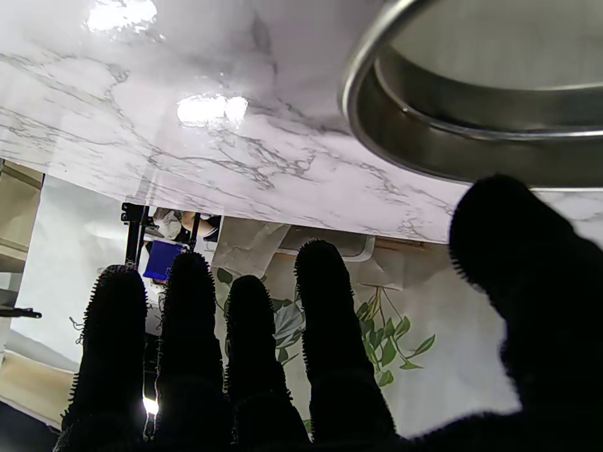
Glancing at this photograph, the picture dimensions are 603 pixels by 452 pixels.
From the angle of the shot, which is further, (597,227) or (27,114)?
(597,227)

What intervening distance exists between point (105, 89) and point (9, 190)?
0.85 m

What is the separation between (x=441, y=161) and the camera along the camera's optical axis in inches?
5.49

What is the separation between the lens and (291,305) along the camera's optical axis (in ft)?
2.06

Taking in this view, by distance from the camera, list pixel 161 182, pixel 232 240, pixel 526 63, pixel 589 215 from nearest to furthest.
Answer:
pixel 526 63 < pixel 589 215 < pixel 161 182 < pixel 232 240

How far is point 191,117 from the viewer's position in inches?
6.70

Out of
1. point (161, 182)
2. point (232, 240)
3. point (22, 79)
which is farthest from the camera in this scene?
point (232, 240)

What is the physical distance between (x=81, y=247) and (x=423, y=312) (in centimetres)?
175.1

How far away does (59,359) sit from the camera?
5.532 ft

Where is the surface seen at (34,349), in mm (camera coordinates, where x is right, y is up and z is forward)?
(-1460, -681, 1722)

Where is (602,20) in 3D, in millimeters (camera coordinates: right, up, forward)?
(69, 48, 86)

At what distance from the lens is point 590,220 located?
23.9 cm

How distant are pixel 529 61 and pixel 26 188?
992mm

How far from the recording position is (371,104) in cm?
11.1

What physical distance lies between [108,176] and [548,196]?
36.6 centimetres

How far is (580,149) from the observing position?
0.13 metres

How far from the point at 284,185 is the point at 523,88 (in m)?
0.18

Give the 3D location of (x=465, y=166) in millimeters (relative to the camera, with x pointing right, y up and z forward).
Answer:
(63, 23, 140)

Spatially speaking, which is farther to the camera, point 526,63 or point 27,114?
point 27,114

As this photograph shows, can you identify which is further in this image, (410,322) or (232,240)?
(232,240)

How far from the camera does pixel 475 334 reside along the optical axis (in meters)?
0.55

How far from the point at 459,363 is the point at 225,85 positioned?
556mm

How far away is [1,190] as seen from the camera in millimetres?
745
